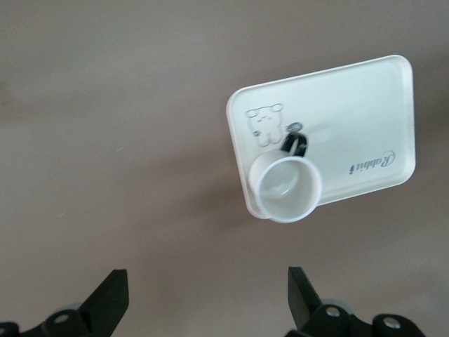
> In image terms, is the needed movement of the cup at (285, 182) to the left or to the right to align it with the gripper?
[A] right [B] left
[B]
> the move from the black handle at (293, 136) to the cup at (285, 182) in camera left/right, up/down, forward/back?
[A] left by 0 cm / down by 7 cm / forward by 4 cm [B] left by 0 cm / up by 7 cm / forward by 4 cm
[A]
